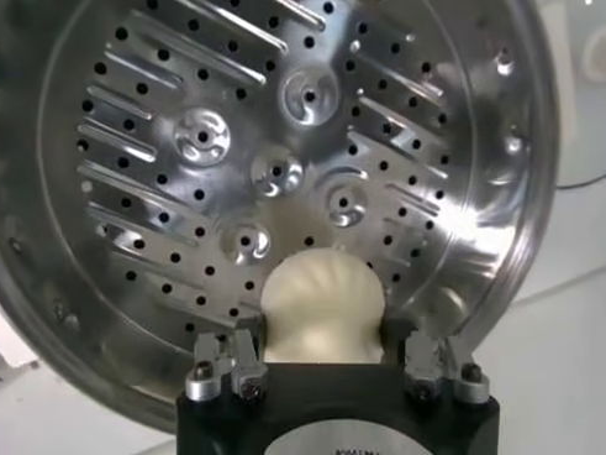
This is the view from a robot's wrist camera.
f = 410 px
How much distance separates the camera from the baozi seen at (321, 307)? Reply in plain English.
190 mm from the camera.

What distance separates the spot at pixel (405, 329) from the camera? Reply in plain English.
Approximately 186 mm.

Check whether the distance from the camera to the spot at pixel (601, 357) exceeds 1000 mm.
No.

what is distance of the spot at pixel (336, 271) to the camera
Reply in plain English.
196 mm.

